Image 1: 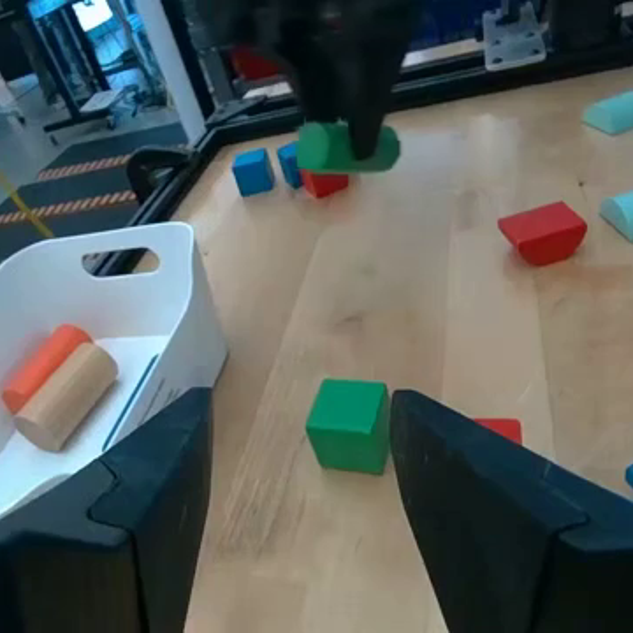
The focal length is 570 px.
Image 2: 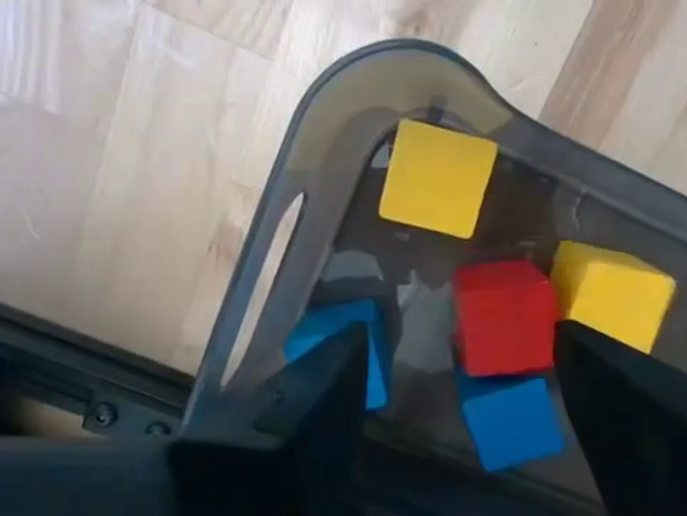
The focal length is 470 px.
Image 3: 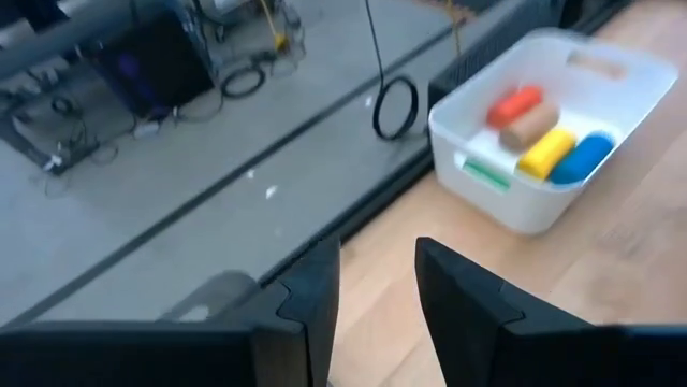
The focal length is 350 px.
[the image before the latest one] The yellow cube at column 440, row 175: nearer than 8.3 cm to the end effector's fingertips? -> yes
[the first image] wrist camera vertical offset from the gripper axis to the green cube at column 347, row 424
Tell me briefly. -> Shift 6.8 cm down to line up.
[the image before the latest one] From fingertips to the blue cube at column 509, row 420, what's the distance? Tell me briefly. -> That's about 6.3 cm.
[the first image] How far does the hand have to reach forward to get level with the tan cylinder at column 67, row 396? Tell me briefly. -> 19.1 cm or so.
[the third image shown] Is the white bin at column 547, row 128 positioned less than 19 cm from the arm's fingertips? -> no
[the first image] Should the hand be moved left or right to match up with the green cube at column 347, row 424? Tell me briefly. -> Pretty sure it's right.
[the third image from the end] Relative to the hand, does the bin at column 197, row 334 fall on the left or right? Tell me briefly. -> The answer is left.
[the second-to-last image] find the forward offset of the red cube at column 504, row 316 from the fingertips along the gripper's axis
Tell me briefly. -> About 3.5 cm along the axis.
